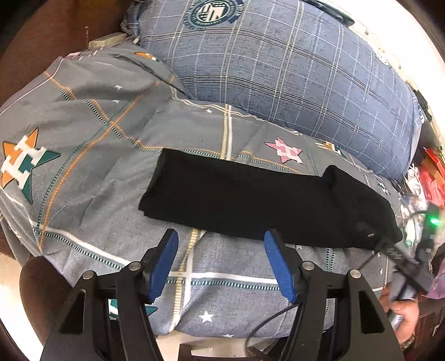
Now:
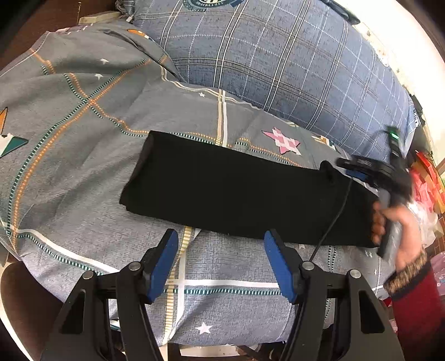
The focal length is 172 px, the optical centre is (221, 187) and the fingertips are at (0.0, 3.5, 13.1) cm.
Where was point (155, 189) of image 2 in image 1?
[168, 198]
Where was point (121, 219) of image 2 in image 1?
[140, 222]
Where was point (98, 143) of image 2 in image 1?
[119, 159]
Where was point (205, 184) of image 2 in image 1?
[210, 193]
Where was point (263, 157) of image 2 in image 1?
[264, 167]
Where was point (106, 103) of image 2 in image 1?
[125, 125]
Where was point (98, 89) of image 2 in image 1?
[117, 112]
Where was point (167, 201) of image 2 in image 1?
[178, 208]
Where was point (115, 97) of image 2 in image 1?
[132, 119]
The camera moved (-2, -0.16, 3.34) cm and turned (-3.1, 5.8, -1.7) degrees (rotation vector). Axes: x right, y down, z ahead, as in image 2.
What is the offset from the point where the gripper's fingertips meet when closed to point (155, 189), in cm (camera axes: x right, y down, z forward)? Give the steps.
Same point in image 1: (168, 198)
Lens distortion: small
Without the rotation = (168, 198) rotated by (3.1, -5.8, 1.7) degrees = (148, 187)
Disparity in x = 148 - 155 = -7 px, too small to triangulate
Depth by eye: about 16.5 cm
Right of the camera: about -6.7 cm
Down from the camera: about 0.2 cm
Offset = (right, down, depth) - fingertips = (-6.7, 0.2, 16.5) - (0.0, 3.5, 13.1) = (-6.7, -3.3, 3.4) cm
Between the fingers? no
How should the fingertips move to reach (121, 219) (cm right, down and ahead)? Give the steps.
Same point in image 1: (140, 222)
Lens distortion: too large to triangulate
Depth by eye: about 15.3 cm
Right of the camera: about -10.4 cm
Down from the camera: about 3.3 cm
Offset = (right, down, depth) - fingertips = (-10.4, 3.3, 15.3) - (0.0, 3.5, 13.1) = (-10.4, -0.2, 2.2) cm
Between the fingers? no
